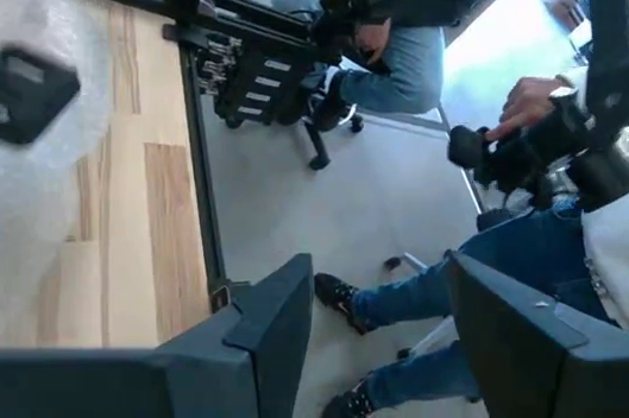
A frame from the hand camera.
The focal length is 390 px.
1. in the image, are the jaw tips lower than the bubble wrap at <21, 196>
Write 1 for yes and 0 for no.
1.
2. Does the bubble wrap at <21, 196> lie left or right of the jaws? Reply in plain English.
Relative to the end effector, the bubble wrap at <21, 196> falls on the left.
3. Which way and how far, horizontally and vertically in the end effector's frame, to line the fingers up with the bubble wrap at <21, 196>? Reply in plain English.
The in-plane displacement from the gripper axis to the bubble wrap at <21, 196> amounts to 0.306 meters left and 0.052 meters down.
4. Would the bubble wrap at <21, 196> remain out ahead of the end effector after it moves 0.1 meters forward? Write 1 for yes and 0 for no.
1
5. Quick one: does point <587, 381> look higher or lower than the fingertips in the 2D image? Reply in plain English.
Point <587, 381> is lower in the 2D image.
